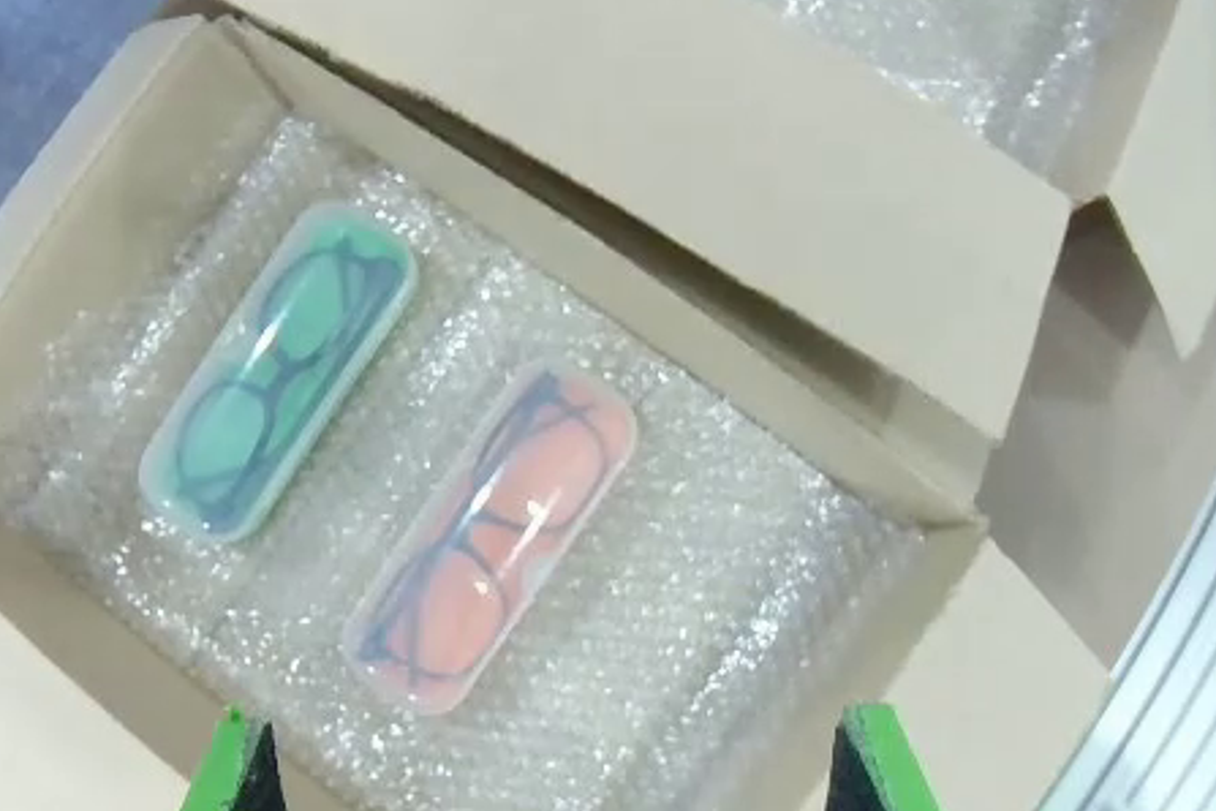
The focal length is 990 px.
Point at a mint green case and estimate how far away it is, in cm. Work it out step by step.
Location: (319, 311)
Opposite edges: (178, 523), (377, 224)
Apparent size = √((377 - 178)² + (523 - 224)²) = 359 px
Physical size ≈ 16.4 cm
Depth = focal length × physical size / apparent size = 990 × 16.4 / 359 = 45.2 cm
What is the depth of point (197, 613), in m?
0.457
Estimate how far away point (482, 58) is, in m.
0.338
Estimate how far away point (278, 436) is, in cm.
41.9
